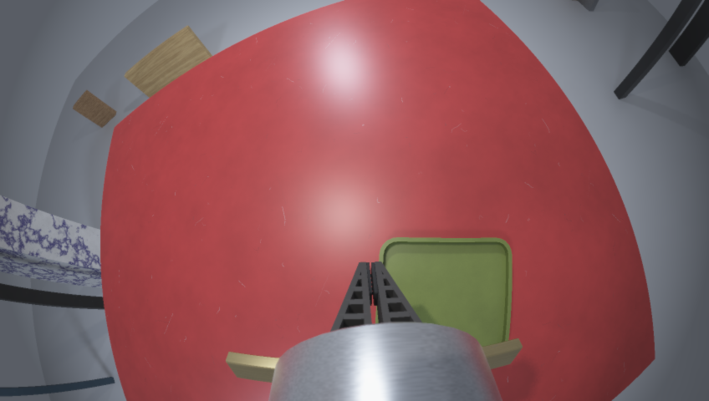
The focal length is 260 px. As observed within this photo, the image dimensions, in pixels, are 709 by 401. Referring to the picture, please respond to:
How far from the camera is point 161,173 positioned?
356 millimetres

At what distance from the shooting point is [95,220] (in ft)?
4.012

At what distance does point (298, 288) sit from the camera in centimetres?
26.9

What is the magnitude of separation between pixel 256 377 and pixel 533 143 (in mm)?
352

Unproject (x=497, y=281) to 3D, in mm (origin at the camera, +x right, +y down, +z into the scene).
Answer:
(146, 83, 233)

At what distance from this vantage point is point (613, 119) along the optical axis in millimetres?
840

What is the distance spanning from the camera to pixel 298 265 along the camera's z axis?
27.6cm

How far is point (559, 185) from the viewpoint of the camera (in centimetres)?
24.9

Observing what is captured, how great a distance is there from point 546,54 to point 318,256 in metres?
1.555

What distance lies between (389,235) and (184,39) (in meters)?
1.655

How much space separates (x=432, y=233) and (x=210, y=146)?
0.330m

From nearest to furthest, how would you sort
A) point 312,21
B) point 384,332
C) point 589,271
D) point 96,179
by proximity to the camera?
point 384,332 → point 589,271 → point 312,21 → point 96,179

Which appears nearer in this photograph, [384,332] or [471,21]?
[384,332]

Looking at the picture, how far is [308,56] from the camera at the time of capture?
0.367m

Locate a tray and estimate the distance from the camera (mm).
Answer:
[455,282], 241 mm

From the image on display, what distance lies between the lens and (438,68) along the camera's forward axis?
12.65 inches

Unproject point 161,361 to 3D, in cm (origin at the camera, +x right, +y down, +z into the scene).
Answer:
(-28.7, 24.0, 26.5)
